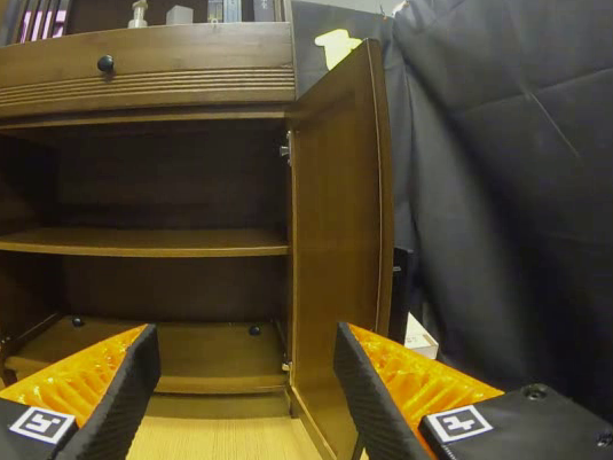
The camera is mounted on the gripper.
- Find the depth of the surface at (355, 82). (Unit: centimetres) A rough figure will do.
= 28
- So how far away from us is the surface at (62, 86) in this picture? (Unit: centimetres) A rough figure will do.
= 42
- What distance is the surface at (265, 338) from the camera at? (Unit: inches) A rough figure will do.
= 31
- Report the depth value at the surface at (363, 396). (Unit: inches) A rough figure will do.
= 4
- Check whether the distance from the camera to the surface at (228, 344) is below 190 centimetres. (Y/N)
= Y.
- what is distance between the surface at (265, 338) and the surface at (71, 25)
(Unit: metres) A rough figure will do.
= 1.05
